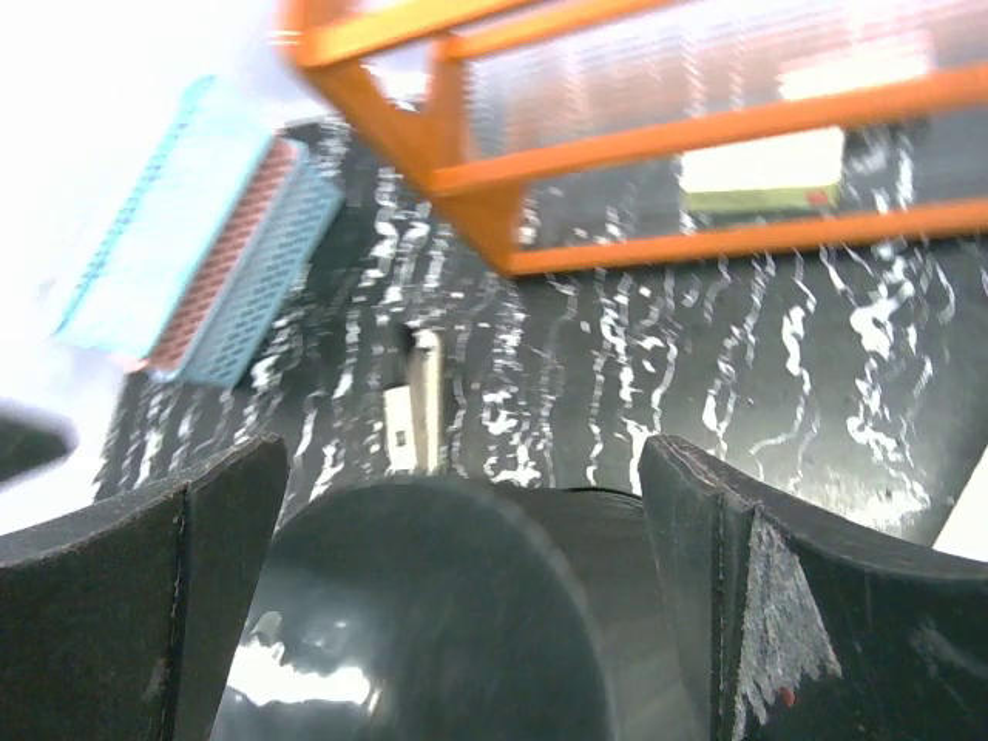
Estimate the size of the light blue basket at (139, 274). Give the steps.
Actual span ≈ 27.4 cm
Edge pixels: (96, 348), (239, 99)
Span in the image = √((239 − 96)² + (348 − 99)²) = 287 px
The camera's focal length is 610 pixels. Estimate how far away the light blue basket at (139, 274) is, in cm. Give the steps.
Distance = focal length × actual span / span in the image = 610 × 27.4 / 287 = 58.2 cm
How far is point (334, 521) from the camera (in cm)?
26.1
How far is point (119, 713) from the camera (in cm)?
8.1
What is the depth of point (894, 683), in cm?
6.2
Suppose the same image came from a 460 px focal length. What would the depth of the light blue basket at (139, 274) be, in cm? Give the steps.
Distance = focal length × actual span / span in the image = 460 × 27.4 / 287 = 43.9 cm
